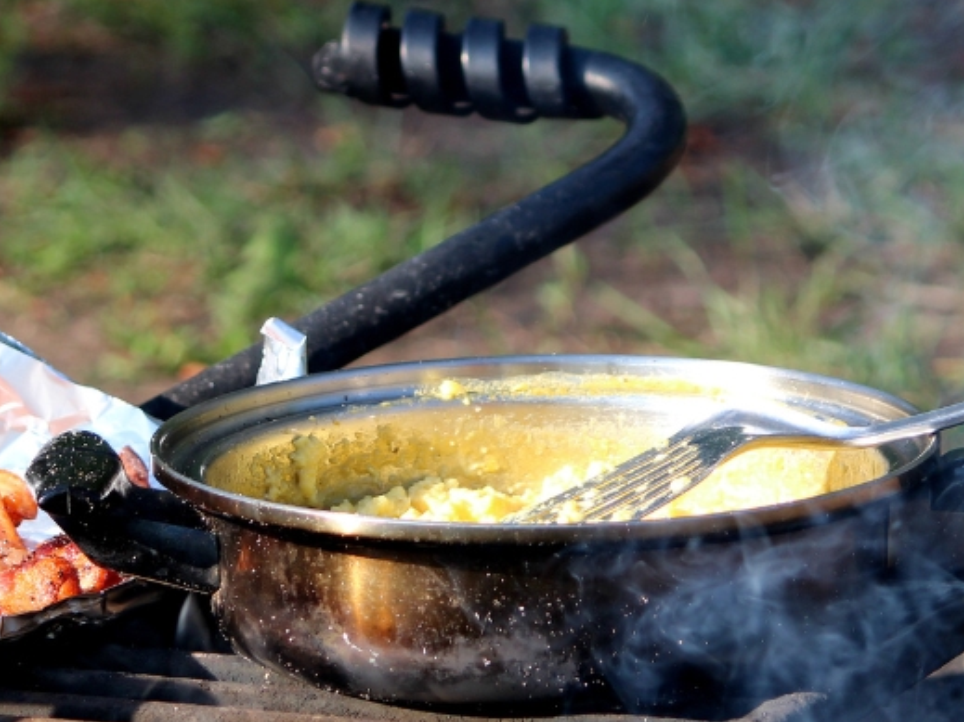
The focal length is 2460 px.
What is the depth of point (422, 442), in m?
0.825
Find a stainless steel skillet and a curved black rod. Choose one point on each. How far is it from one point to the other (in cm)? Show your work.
Stainless steel skillet: at (632, 568), depth ~ 65.4 cm
Curved black rod: at (487, 236), depth ~ 93.2 cm
Gap in the image plane ~ 11.7 cm
Depth gap = 93.2 - 65.4 = 27.8 cm
Distance = sqrt(gap in the image plane**2 + depth gap**2) = sqrt(11.7**2 + 27.8**2) = 30.2 cm
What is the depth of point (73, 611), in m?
0.759
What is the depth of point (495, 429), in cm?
83.0
